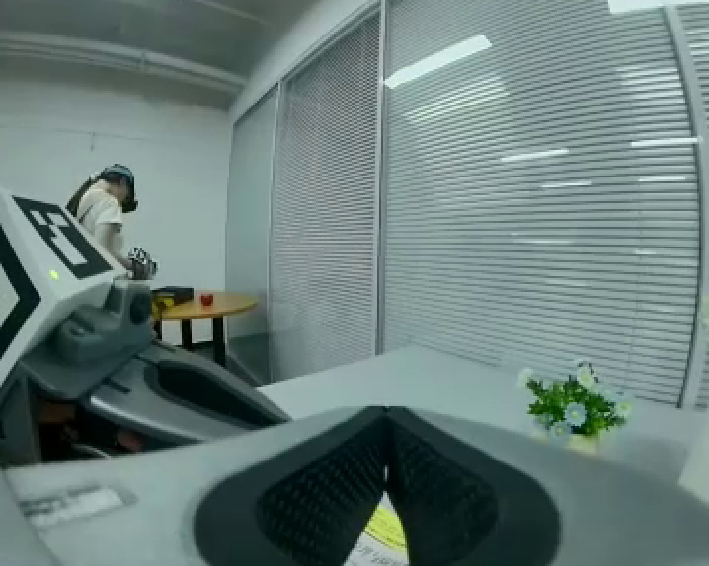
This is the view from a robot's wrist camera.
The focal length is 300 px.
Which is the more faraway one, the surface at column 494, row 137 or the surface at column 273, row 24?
The surface at column 273, row 24
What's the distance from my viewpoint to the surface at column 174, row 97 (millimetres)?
2650 millimetres
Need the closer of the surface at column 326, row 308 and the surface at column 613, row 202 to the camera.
The surface at column 613, row 202
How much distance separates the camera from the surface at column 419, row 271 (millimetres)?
1128 millimetres
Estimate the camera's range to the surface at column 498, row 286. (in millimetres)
880 millimetres
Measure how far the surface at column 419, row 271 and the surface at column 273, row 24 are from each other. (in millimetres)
2816 millimetres
